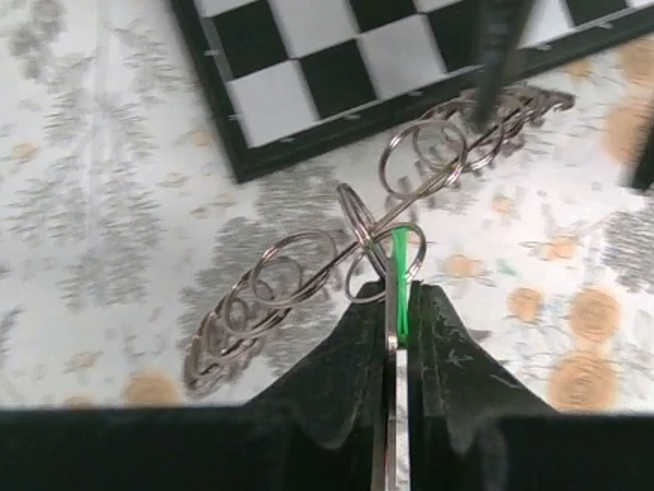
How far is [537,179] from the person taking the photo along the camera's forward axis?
13.74 inches

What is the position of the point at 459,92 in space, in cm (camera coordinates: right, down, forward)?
(7.0, -8.1, 33.1)

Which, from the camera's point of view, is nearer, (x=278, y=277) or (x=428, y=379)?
(x=428, y=379)

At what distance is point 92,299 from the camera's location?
0.372m

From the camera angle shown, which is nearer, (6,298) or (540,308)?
(540,308)

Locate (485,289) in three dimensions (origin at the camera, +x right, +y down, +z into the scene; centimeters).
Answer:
(8.9, 2.4, 35.4)

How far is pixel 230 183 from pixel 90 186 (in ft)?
0.247

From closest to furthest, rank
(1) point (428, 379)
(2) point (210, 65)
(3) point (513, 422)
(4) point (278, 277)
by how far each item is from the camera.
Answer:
1. (3) point (513, 422)
2. (1) point (428, 379)
3. (2) point (210, 65)
4. (4) point (278, 277)

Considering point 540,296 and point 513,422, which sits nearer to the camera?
point 513,422

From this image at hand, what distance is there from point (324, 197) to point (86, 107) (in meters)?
0.138

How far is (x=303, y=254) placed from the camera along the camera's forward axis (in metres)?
0.361

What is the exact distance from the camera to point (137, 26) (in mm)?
364

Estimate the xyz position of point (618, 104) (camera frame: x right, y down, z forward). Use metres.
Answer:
(0.165, -0.080, 0.344)

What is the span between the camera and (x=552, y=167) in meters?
0.348

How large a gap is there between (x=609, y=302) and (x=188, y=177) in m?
0.245

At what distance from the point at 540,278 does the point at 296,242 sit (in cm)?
13.8

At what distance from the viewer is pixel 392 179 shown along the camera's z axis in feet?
1.167

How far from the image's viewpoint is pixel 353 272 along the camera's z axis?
359 mm

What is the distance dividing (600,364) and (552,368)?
0.091ft

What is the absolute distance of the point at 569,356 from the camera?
13.83 inches

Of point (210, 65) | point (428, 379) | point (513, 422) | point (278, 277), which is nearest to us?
point (513, 422)

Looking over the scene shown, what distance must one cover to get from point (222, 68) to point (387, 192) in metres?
0.109

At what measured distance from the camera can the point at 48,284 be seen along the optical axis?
1.225 ft
